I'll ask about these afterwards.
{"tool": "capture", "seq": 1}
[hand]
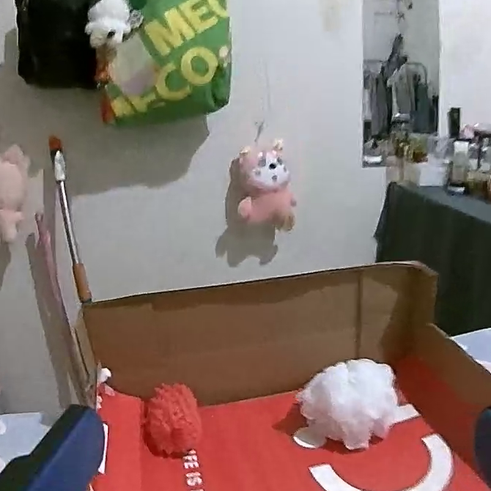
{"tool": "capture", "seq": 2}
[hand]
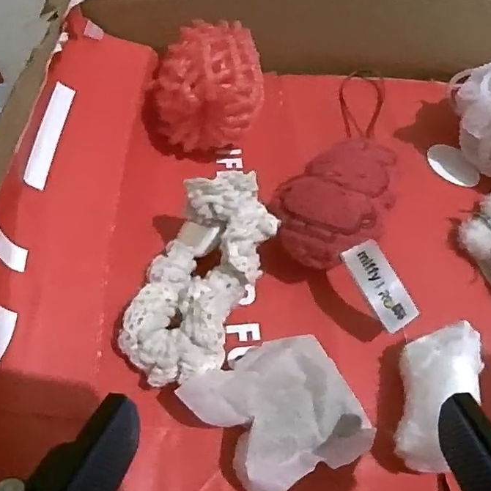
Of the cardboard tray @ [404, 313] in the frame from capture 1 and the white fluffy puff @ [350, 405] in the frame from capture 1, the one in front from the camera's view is the white fluffy puff.
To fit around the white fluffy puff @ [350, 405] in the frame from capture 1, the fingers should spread 0.10 m.
